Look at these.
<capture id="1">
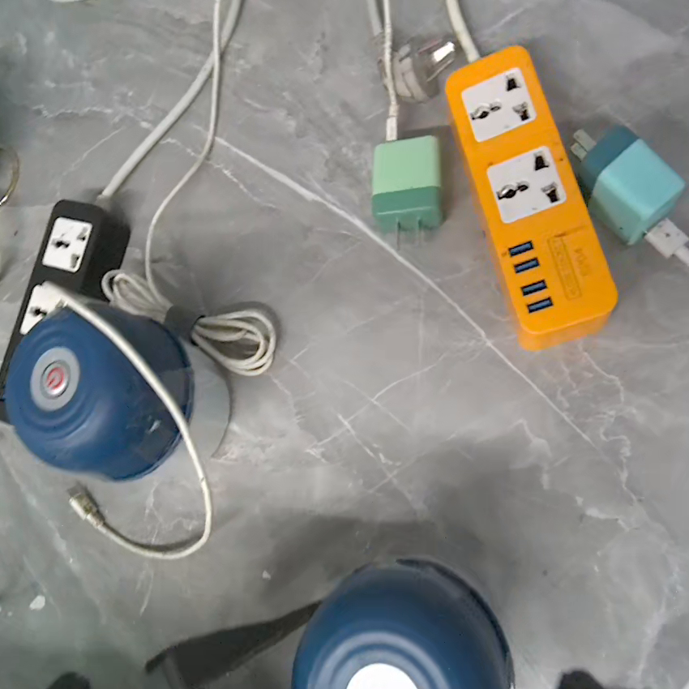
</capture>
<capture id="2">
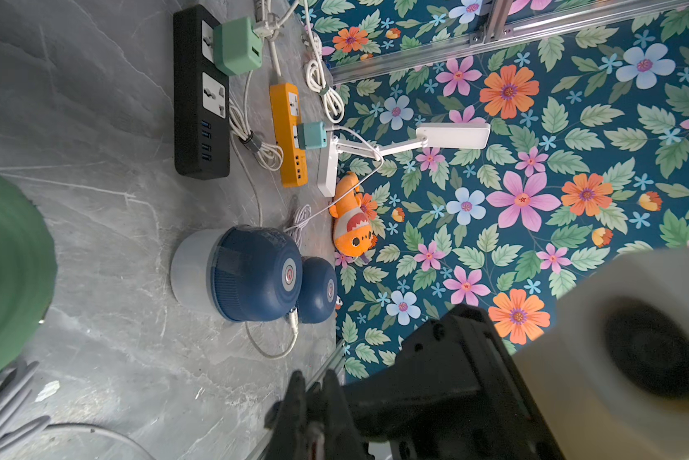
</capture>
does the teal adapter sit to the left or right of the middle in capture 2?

Left

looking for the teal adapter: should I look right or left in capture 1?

Right

